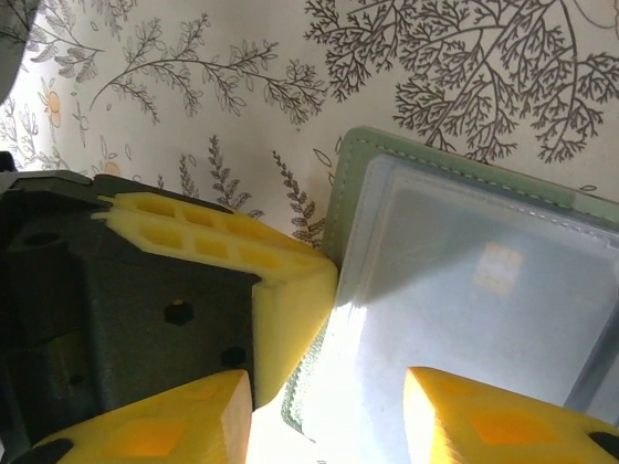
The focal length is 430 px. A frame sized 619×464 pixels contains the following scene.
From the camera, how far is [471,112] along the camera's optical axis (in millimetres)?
100

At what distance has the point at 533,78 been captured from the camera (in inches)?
3.57

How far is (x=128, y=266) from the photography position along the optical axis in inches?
3.21

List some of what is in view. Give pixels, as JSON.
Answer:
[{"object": "clear pocket", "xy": [485, 281]}]

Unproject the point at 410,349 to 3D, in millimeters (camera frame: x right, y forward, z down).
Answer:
(26, 112, 31)

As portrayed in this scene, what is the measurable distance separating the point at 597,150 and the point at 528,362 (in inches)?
1.87

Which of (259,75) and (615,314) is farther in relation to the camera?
(259,75)

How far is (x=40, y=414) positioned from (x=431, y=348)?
0.090 metres

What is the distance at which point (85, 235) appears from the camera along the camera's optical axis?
8.7 cm

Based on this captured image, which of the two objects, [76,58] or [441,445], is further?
[76,58]

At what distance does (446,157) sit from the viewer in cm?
10.5

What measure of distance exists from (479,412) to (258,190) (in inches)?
3.89

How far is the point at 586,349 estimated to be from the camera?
0.086 meters

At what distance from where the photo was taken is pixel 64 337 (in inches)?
3.46

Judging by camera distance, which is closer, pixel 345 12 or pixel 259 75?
pixel 345 12

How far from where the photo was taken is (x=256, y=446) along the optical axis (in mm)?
177

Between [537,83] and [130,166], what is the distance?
16.0 centimetres

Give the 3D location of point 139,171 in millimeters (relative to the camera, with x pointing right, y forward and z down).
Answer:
(-72, 185, -26)
